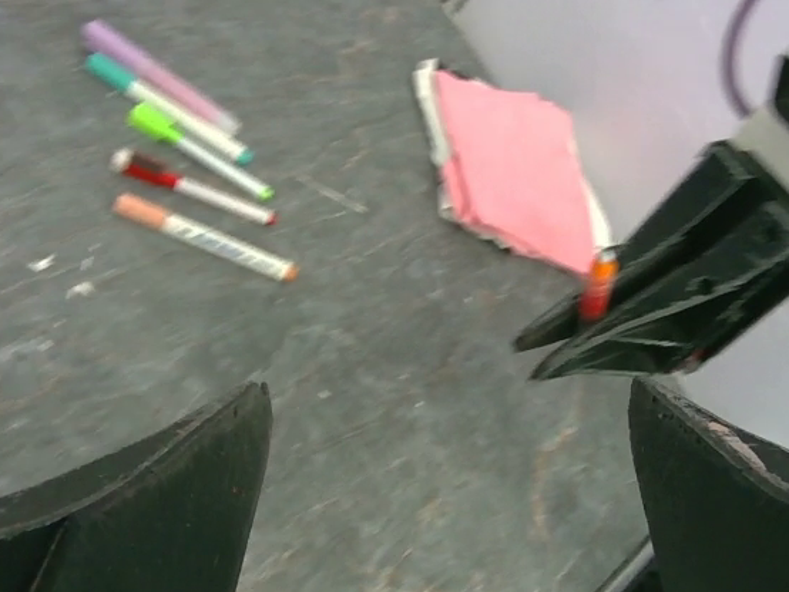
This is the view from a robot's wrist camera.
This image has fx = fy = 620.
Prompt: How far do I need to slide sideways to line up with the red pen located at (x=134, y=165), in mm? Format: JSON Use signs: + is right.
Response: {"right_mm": -210}

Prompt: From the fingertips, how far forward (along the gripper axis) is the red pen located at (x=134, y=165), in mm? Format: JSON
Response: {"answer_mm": 256}

